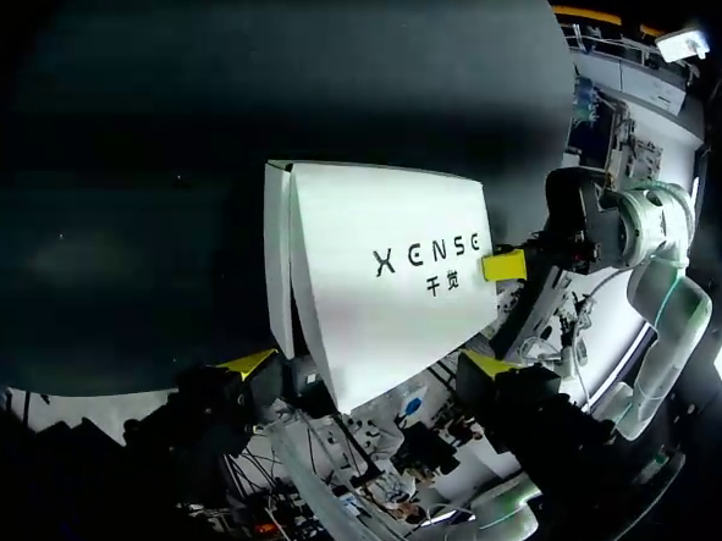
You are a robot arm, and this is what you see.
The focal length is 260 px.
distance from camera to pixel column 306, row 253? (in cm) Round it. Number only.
12
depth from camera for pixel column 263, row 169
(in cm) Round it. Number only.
15
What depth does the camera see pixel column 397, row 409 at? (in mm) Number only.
2382
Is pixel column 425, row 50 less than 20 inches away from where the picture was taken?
Yes
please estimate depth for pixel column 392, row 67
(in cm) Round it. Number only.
16
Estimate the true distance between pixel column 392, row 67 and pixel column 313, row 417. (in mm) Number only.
1062
